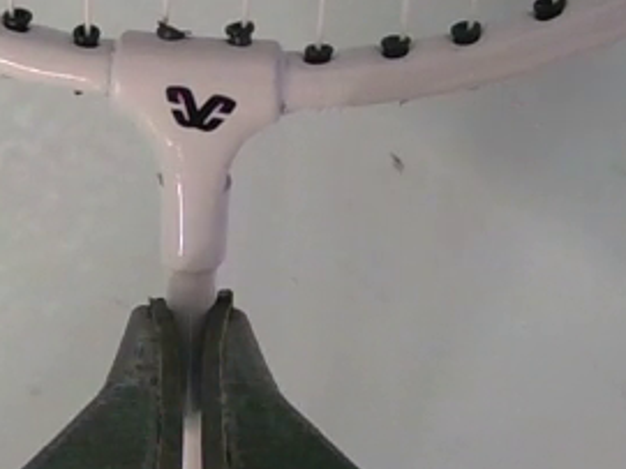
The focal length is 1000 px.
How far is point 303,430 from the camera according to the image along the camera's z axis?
0.097 meters

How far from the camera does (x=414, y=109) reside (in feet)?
0.686

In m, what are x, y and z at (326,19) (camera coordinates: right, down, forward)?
(0.002, -0.043, 0.201)

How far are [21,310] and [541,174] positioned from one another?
0.121 meters

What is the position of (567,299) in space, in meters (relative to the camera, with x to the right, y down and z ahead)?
(0.055, 0.014, 0.226)

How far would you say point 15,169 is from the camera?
0.215 meters

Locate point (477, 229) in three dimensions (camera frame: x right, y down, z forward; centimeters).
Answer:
(3.5, -0.1, 22.0)

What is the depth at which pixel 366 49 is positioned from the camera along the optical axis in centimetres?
12.1

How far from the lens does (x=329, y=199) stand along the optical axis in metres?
0.217

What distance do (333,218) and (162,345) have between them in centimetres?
10.1

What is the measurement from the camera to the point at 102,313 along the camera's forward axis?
0.750 ft

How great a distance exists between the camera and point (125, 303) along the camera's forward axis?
8.98 inches

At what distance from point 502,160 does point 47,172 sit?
3.85 inches

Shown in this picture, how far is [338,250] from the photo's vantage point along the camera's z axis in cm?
22.2

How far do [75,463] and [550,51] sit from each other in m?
0.071

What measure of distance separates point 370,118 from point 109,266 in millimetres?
68

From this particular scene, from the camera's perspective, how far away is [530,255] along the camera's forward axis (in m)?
0.222

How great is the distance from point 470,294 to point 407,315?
14 mm
